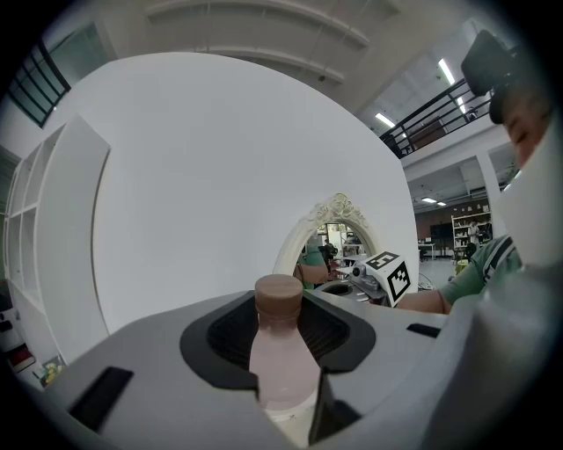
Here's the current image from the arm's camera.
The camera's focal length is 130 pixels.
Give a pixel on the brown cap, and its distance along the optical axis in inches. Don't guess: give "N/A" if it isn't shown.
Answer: (x=278, y=295), 3.6 inches
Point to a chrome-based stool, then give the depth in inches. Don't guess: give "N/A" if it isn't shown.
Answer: N/A
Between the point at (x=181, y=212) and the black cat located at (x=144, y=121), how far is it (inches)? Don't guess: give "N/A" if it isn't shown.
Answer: N/A
